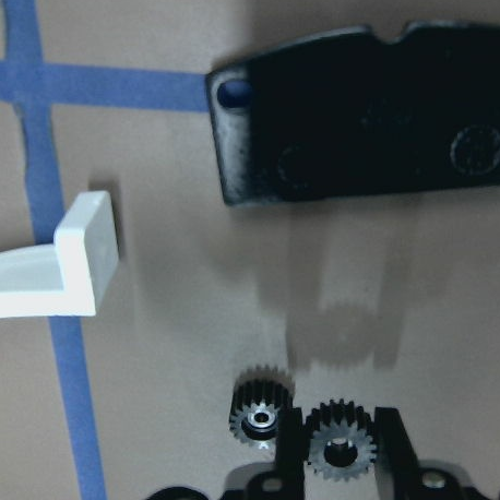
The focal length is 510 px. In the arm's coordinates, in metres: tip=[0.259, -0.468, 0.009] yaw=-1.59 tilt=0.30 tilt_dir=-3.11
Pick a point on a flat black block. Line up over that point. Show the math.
Flat black block: pixel (389, 108)
Where the gripper would land: (338, 439)
Offset right in the image ≈ 0.012 m
Offset up in the image ≈ 0.100 m
Image right, in the arm's axes = (cos(yaw), sin(yaw)) = (cos(-1.59), sin(-1.59)) = (-0.019, -1.000)
Image up, in the arm's axes = (-sin(yaw), cos(yaw)) = (1.000, -0.019)
Move = offset right × image right + offset up × image up = 0.012 × (-0.019, -1.000) + 0.100 × (1.000, -0.019) = (0.100, -0.014) m
Target = tip + move = (0.259, -0.468) + (0.100, -0.014) = (0.359, -0.482) m
Length of the move = √(0.100² + (-0.014)²) = 0.101 m
Already lined up (within 0.02 m)? 0.101 ≥ 0.02, so no
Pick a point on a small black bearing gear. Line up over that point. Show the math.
Small black bearing gear: pixel (337, 449)
Where the gripper would land: (338, 439)
Offset right in the image ≈ -0.001 m
Offset up in the image ≈ 0.007 m
Image right, in the arm's axes = (cos(yaw), sin(yaw)) = (cos(-1.59), sin(-1.59)) = (-0.019, -1.000)
Image up, in the arm's axes = (-sin(yaw), cos(yaw)) = (1.000, -0.019)
Move = offset right × image right + offset up × image up = -0.001 × (-0.019, -1.000) + 0.007 × (1.000, -0.019) = (0.007, 0.001) m
Target = tip + move = (0.259, -0.468) + (0.007, 0.001) = (0.266, -0.467) m
Length of the move = √(0.007² + 0.001²) = 0.007 m
Already lined up (within 0.02 m)? 0.007 < 0.02, so yes
